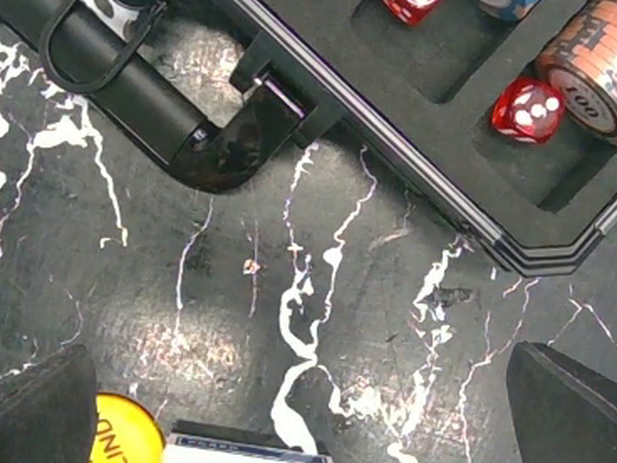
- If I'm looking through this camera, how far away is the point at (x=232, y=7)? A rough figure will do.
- approximately 23 centimeters
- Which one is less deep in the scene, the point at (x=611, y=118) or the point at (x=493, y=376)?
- the point at (x=611, y=118)
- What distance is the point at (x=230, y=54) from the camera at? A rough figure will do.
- approximately 28 centimeters
